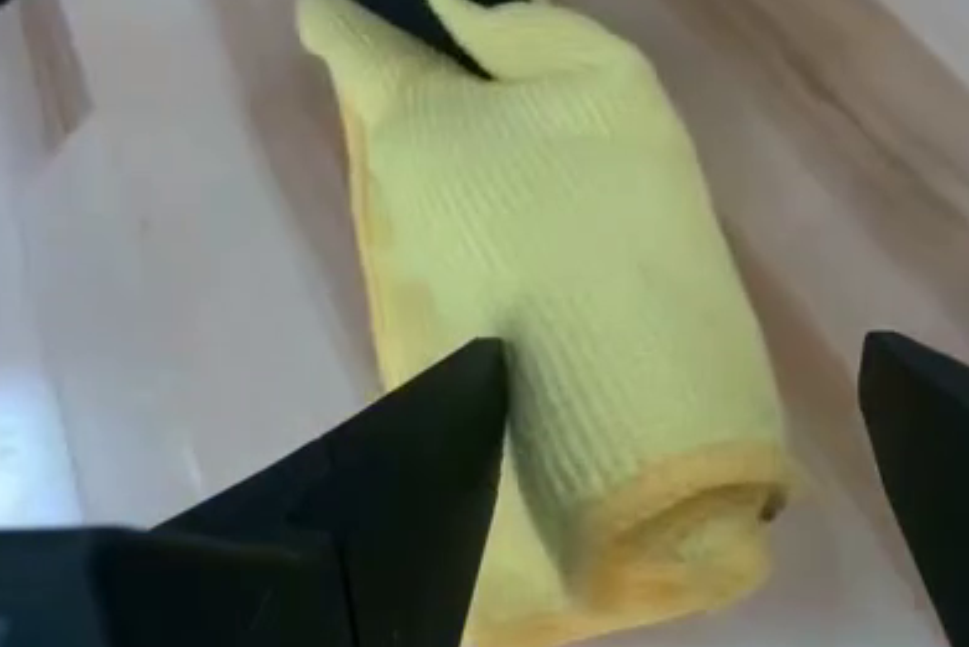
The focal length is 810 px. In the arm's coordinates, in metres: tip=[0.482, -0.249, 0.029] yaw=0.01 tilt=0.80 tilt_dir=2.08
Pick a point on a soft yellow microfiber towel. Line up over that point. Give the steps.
Soft yellow microfiber towel: pixel (539, 234)
Spot straight below the gripper: (678, 371)
Gap right in the image ≈ -0.021 m
Gap up in the image ≈ 0.022 m
Image right, in the arm's axes = (cos(yaw), sin(yaw)) = (cos(0.01), sin(0.01)) = (1.000, 0.010)
Image up, in the arm's axes = (-sin(yaw), cos(yaw)) = (-0.010, 1.000)
Move = gap right * image right + gap up * image up = -0.021 * (1.000, 0.010) + 0.022 * (-0.010, 1.000) = (-0.021, 0.022) m
New position = tip + move = (0.482, -0.249) + (-0.021, 0.022) = (0.461, -0.227) m
Distance to move = sqrt((-0.021)^2 + 0.022^2) = 0.030 m
Lined up before moving (within 0.02 m)? 0.030 >= 0.02, so no
